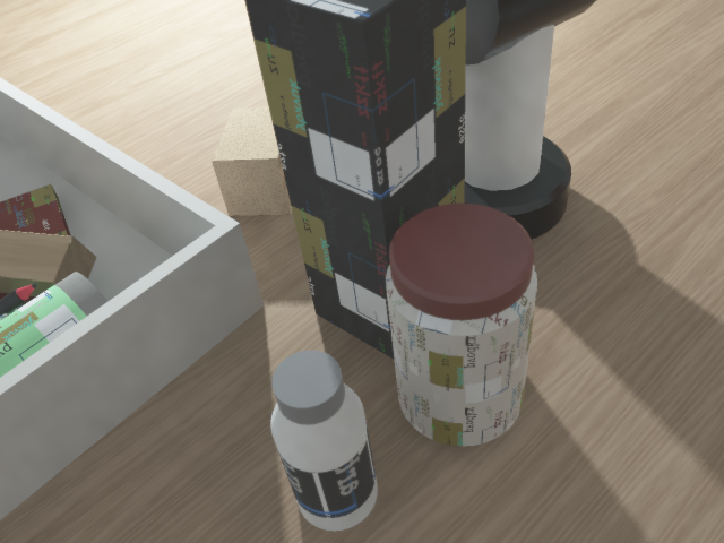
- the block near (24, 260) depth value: 444 millimetres
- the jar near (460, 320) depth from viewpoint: 301 millimetres
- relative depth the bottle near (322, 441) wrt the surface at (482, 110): -134 millimetres
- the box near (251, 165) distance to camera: 496 millimetres
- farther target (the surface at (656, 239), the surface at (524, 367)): The surface at (656, 239)
